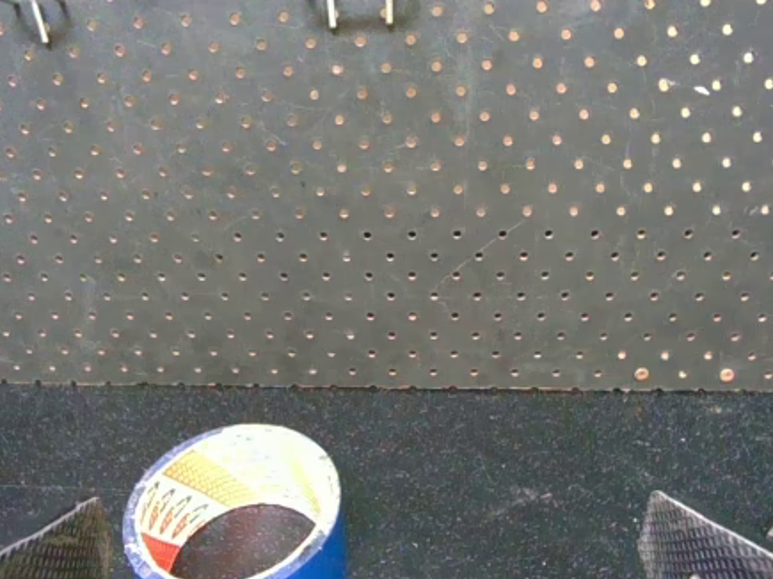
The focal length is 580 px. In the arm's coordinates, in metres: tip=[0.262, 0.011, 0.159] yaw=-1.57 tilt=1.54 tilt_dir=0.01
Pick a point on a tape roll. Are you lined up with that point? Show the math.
Tape roll: pixel (233, 535)
Where the gripper would land if lowered vertically: below the picture
Offset right in the picture ≈ -0.078 m
Offset up in the picture ≈ 0.123 m
Picture right, in the arm's axes = (cos(yaw), sin(yaw)) = (cos(-1.57), sin(-1.57)) = (0.001, -1.000)
Picture up, in the arm's axes = (-sin(yaw), cos(yaw)) = (1.000, 0.001)
Move = offset right × picture right + offset up × picture up = -0.078 × (0.001, -1.000) + 0.123 × (1.000, 0.001) = (0.123, 0.078) m
New position = tip + move = (0.262, 0.011) + (0.123, 0.078) = (0.385, 0.089) m
Length of the move = √(0.123² + 0.078²) = 0.146 m
Lined up (within 0.02 m)? 0.146 ≥ 0.02, so no
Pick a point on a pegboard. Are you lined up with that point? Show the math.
Pegboard: pixel (569, 194)
Where the gripper would land if lowered vertically: below the picture
Offset right in the picture ≈ 0.099 m
Offset up in the picture ≈ 0.242 m
Picture right, in the arm's axes = (cos(yaw), sin(yaw)) = (cos(-1.57), sin(-1.57)) = (0.001, -1.000)
Picture up, in the arm's axes = (-sin(yaw), cos(yaw)) = (1.000, 0.001)
Move = offset right × picture right + offset up × picture up = 0.099 × (0.001, -1.000) + 0.242 × (1.000, 0.001) = (0.242, -0.099) m
New position = tip + move = (0.262, 0.011) + (0.242, -0.099) = (0.504, -0.088) m
Length of the move = √(0.242² + (-0.099)²) = 0.261 m
Lined up (within 0.02 m)? 0.261 ≥ 0.02, so no
